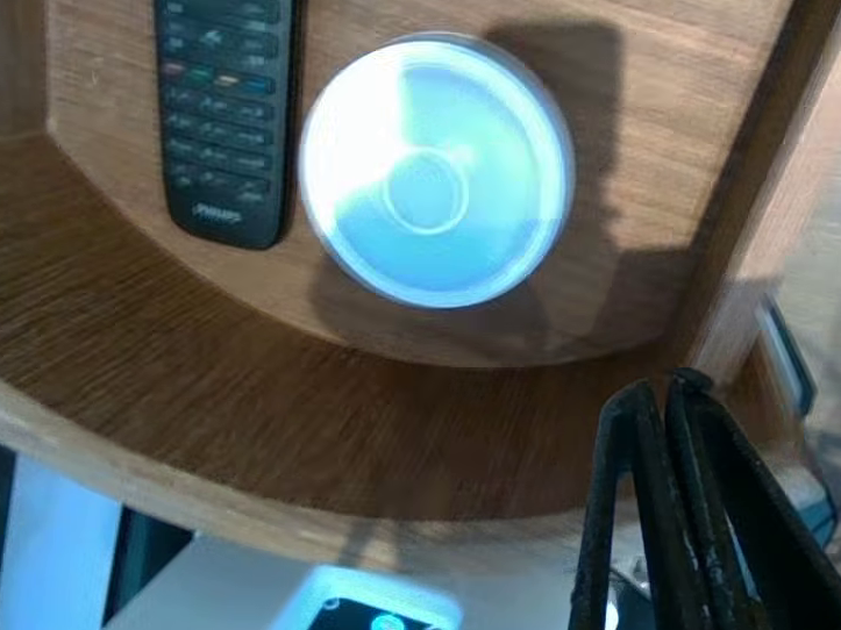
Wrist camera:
To reach the white dish near (439, 172), the drawer near (129, 424) would have to move horizontally in the image, toward the right.
Considering only the image's vertical axis, the way the white dish near (439, 172) lies from the drawer near (129, 424) is up.
